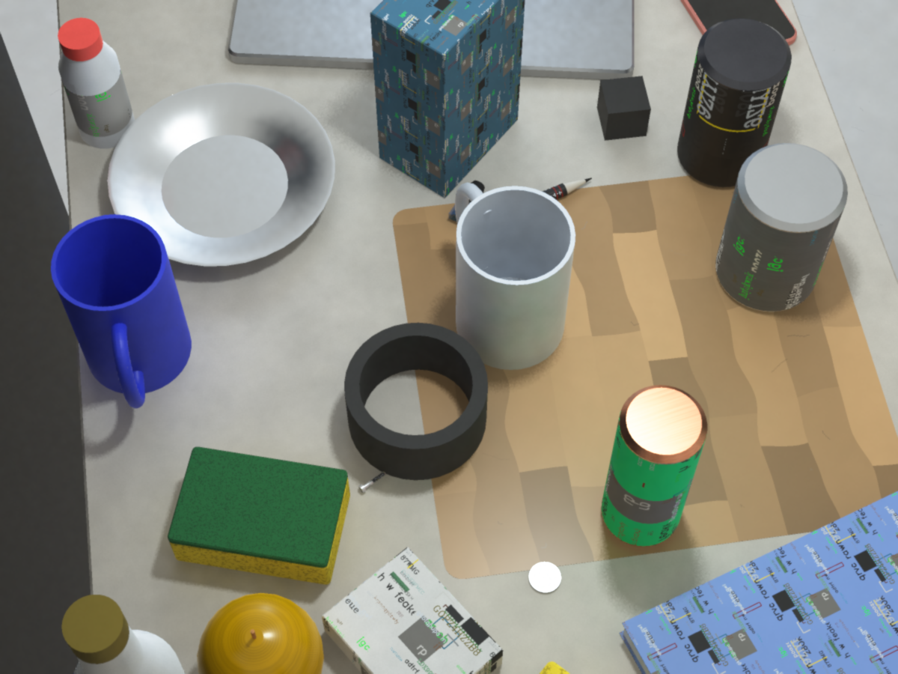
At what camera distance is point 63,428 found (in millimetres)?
1699

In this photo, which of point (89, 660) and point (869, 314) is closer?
point (89, 660)

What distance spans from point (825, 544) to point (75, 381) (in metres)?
1.076

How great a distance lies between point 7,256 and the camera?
1.520 metres

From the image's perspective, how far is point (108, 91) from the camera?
44.99 inches

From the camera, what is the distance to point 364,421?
102.0 centimetres

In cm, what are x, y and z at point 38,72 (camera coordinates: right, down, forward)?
(-61.6, -39.7, 231.6)

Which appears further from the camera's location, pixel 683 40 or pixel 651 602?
pixel 683 40

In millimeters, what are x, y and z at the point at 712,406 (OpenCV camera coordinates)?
(184, 48, 1079)

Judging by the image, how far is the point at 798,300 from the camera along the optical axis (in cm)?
111.0

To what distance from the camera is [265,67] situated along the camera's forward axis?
1.234 m

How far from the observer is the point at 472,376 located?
1.037m

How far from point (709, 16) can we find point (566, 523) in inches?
18.12

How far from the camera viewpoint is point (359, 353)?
1046mm

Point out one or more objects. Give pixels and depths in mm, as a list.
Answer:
- box (409, 625): 969 mm

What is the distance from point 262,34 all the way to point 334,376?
314 mm

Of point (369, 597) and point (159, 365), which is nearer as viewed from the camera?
point (369, 597)

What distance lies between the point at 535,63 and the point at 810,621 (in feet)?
1.612
